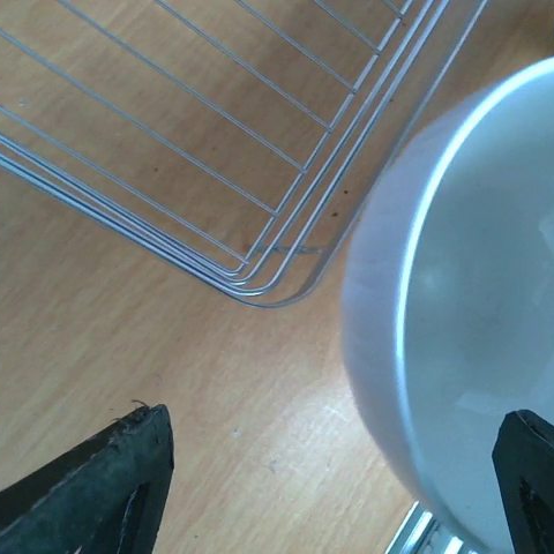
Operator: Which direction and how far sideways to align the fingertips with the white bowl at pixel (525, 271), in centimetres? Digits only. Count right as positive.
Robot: 6.6
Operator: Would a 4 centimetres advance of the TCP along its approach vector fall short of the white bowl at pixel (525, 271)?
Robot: Yes.
